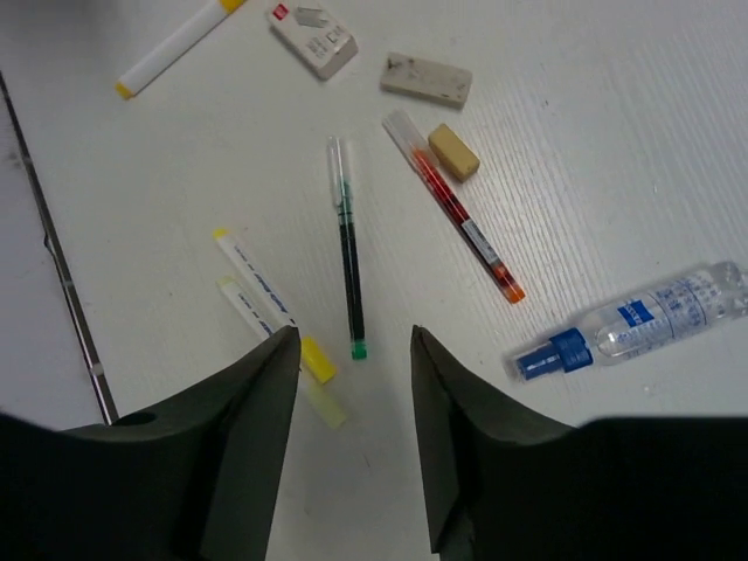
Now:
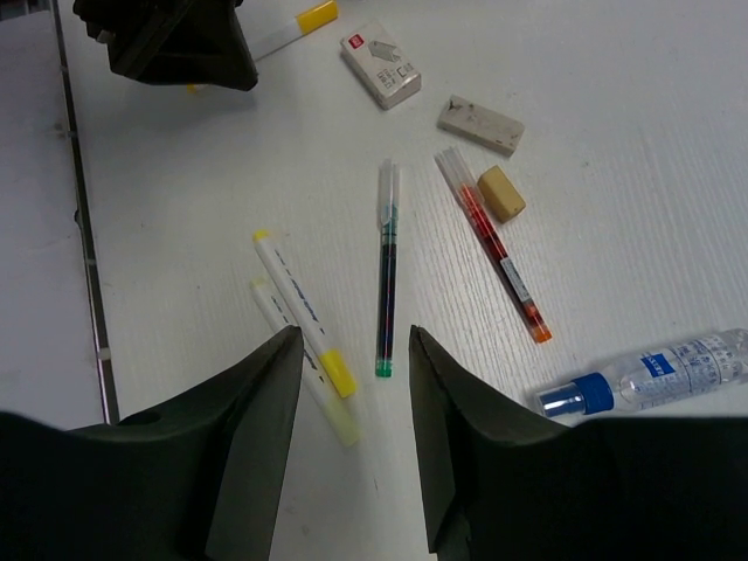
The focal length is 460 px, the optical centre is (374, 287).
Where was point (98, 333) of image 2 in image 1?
[88, 351]
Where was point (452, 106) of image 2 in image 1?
[391, 65]
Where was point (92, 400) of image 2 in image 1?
[94, 413]
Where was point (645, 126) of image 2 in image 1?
[608, 48]
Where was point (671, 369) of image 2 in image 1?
[650, 317]
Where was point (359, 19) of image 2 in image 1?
out of view
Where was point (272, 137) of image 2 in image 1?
[216, 130]
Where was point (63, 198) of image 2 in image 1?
[30, 225]
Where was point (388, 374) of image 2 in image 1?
[364, 355]
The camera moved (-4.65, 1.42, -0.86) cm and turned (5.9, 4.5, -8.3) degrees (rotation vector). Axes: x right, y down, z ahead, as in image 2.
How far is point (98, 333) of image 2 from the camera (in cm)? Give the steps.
Match in image 1: (88, 351)
Lens distortion: small
Corrected for the turn = (88, 351) rotated by (-5.9, -4.5, 8.3) degrees = (20, 357)
Parallax in x = 20 - 98 = -78 px
Pixels from centre = 20 - 374 = -354 px
Depth = (focal length · move right - pixels from centre · move ahead) / parallax = (460 · (-4.65) - (-354) · (-0.86)) / (-78) = (-2139 - 304.44) / (-78) = -2443.44 / (-78) = 31.3 cm
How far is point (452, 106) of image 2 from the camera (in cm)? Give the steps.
Match in image 1: (391, 65)
Lens distortion: small
Corrected for the turn = (391, 65) rotated by (-5.9, -4.5, 8.3) degrees = (382, 123)
Parallax in x = 382 - 452 = -70 px
Pixels from centre = 382 - 374 = 8 px
Depth = (focal length · move right - pixels from centre · move ahead) / parallax = (460 · (-4.65) - 8 · (-0.86)) / (-70) = (-2139 - (-6.88)) / (-70) = -2132.12 / (-70) = 30.5 cm
